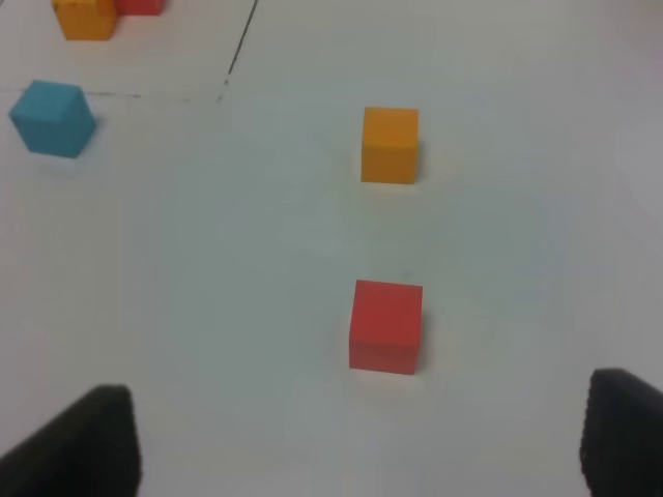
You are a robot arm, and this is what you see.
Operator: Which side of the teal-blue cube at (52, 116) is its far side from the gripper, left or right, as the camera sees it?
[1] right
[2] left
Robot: [2]
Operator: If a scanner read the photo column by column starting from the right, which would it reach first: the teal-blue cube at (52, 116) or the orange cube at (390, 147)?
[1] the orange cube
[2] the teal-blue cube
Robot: [1]
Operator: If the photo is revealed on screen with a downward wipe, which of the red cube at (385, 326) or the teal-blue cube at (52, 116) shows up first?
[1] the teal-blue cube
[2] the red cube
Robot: [1]
